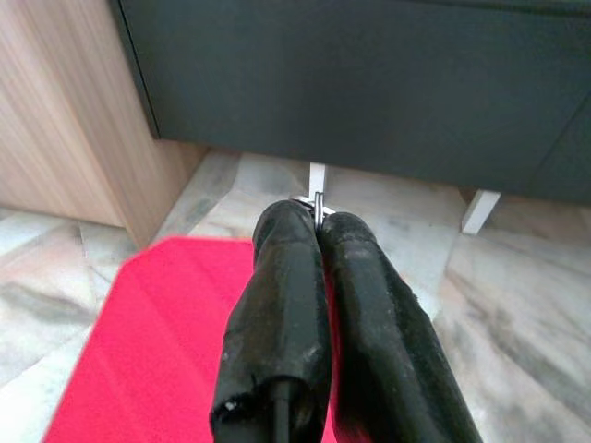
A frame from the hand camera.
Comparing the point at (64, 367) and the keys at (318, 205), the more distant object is the point at (64, 367).
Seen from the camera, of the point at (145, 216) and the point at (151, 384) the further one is the point at (145, 216).
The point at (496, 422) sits 649 mm from the camera.
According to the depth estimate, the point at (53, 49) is 536 mm from the camera.
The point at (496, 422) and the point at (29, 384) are 837 mm apart.
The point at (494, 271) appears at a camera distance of 850 mm.
